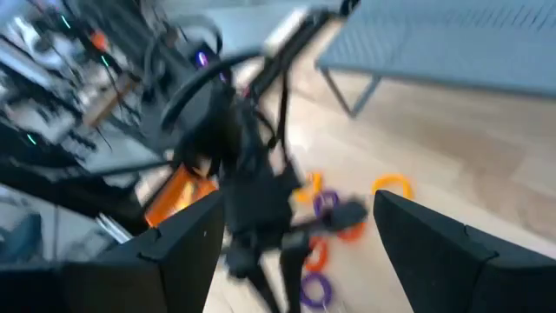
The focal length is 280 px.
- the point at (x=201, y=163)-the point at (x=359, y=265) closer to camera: the point at (x=201, y=163)
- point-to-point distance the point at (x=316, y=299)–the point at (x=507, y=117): 13.7 inches
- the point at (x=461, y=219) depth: 13.1 inches
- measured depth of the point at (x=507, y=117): 14.4 inches
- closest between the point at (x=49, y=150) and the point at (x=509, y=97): the point at (x=509, y=97)
